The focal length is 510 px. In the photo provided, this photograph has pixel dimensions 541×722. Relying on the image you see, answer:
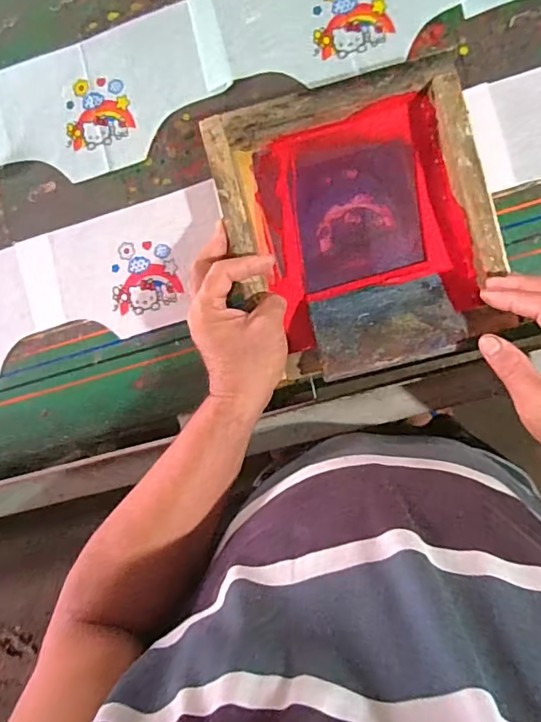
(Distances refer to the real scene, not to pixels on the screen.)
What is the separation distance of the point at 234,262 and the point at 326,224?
122 mm

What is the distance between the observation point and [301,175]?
20.13 inches

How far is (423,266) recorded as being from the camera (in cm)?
49.4

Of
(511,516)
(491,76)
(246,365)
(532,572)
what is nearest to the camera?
(532,572)

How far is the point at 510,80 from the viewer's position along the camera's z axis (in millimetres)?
489

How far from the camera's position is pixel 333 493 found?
38.4 centimetres

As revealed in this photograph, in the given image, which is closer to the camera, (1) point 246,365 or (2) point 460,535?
(2) point 460,535

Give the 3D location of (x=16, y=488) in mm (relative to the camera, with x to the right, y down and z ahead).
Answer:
(-299, 150, 597)

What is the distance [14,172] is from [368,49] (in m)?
0.41

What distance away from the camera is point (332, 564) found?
0.34m

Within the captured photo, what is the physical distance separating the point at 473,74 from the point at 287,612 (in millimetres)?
509

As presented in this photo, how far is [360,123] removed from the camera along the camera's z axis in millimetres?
500

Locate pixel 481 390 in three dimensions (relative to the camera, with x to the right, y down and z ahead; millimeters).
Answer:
(201, 28, 483)

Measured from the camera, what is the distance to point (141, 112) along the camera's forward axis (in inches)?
21.76

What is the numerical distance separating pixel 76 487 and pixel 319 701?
42.1 centimetres

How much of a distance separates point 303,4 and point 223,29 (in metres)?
0.09

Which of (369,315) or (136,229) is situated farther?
(136,229)

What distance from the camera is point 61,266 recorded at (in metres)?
0.56

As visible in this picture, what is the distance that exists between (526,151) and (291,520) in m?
0.41

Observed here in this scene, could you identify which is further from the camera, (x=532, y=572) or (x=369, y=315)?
(x=369, y=315)

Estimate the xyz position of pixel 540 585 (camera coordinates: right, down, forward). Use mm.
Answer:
(157, 130, 295)

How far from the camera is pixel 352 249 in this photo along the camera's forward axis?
1.671 ft

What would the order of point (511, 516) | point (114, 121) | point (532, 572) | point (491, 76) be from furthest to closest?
1. point (114, 121)
2. point (491, 76)
3. point (511, 516)
4. point (532, 572)
